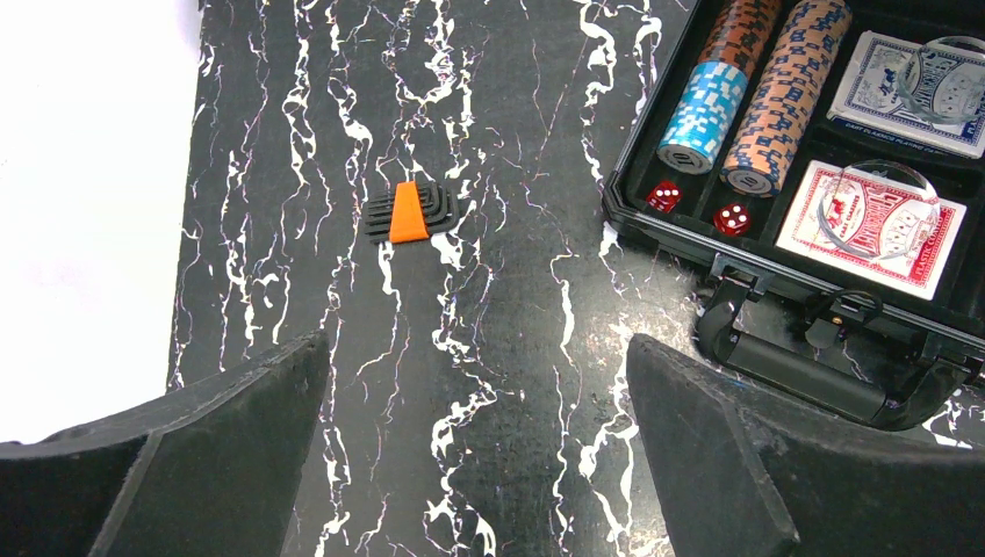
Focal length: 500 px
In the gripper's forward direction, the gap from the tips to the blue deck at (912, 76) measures 23.3 centimeters.
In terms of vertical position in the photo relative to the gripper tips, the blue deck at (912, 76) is further up.
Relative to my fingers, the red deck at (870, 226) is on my right.
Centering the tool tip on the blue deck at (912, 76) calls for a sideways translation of 28.6 centimeters to the right.
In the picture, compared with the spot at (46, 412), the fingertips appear higher.
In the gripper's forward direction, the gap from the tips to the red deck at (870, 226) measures 14.4 centimeters.
